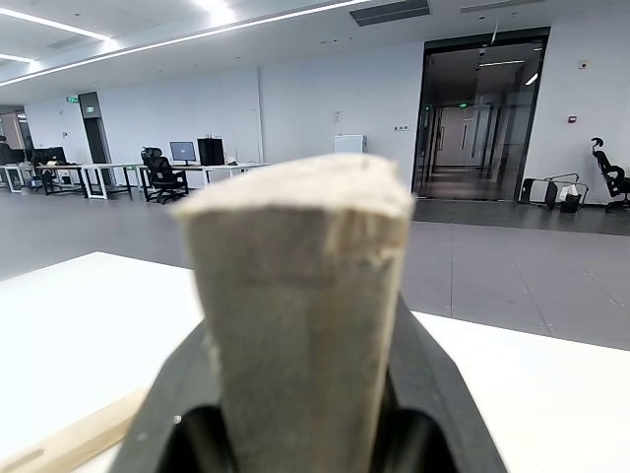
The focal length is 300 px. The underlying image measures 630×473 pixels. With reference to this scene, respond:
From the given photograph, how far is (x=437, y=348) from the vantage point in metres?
0.067

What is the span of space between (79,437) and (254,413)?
0.288 meters

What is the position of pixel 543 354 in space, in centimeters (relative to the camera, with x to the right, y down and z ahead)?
(28.3, 12.4, 36.7)

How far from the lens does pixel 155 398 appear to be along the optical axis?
0.059m

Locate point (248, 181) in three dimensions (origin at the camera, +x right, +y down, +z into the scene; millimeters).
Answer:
(-13, -14, 58)

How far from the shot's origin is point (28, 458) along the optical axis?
0.223 meters

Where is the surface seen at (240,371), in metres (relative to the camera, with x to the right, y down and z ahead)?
(-0.014, 0.022, 0.057)

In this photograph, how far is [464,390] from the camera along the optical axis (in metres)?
0.060

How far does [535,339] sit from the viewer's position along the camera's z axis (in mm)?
396

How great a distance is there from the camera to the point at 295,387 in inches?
2.23

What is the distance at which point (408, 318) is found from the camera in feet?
0.237

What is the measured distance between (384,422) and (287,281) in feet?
0.116

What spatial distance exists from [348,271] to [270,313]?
0.054 ft

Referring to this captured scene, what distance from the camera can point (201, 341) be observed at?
0.227 feet

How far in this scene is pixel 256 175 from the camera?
60 mm

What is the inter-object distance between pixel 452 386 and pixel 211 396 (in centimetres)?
4.8
